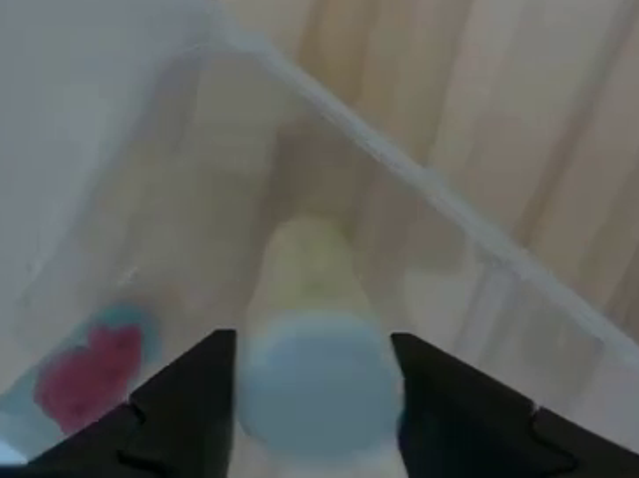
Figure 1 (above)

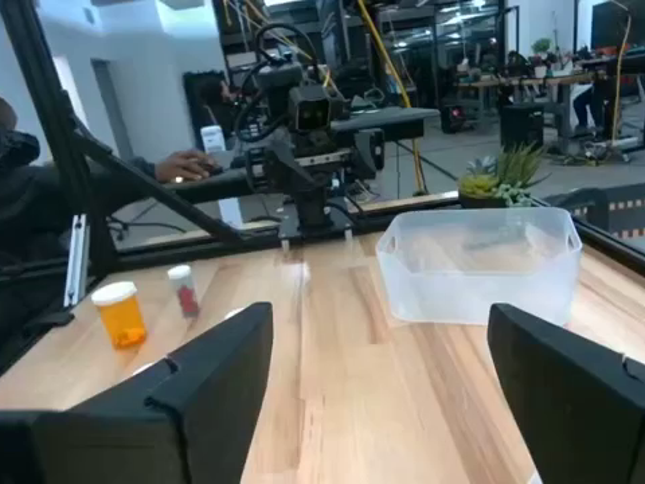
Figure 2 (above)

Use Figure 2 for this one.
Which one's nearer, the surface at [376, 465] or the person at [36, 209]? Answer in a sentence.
Checking the surface at [376, 465] against the person at [36, 209], the one with less depth is the surface at [376, 465].
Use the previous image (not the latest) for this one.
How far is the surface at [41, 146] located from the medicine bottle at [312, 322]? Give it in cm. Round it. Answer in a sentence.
The distance from the surface at [41, 146] to the medicine bottle at [312, 322] is 9 centimetres.
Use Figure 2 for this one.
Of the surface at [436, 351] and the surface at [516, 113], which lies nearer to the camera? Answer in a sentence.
Comparing the surface at [436, 351] and the surface at [516, 113], the smaller distance from the camera belongs to the surface at [436, 351].
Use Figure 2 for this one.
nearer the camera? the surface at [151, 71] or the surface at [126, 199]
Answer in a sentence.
In the depth comparison of the surface at [151, 71] and the surface at [126, 199], the closer one is the surface at [126, 199].
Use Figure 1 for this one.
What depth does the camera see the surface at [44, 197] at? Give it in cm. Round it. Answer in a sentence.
From the lens, the surface at [44, 197] is about 14 centimetres away.
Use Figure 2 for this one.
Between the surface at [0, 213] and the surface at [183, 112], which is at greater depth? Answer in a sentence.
Of the surface at [0, 213] and the surface at [183, 112], the more distant from the viewpoint is the surface at [183, 112].
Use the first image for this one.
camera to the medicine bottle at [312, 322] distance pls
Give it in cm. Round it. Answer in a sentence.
The depth at the medicine bottle at [312, 322] is 9 centimetres.
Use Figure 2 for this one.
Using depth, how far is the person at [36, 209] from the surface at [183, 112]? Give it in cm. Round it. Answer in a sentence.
As the crow flies, the person at [36, 209] to the surface at [183, 112] is 419 centimetres.
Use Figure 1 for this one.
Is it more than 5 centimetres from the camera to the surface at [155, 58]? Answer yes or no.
Yes.
